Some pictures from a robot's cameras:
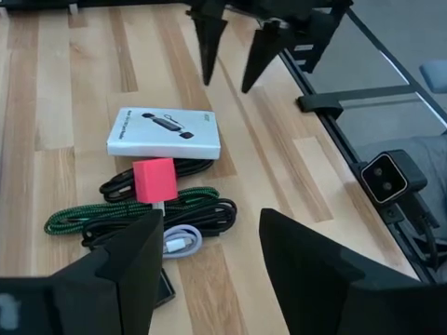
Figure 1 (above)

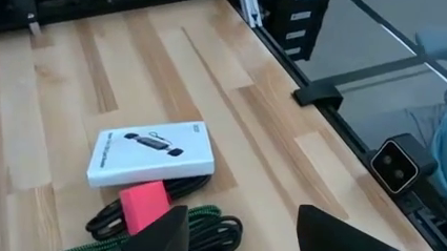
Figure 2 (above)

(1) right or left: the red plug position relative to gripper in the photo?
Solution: left
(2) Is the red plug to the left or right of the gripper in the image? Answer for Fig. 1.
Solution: left
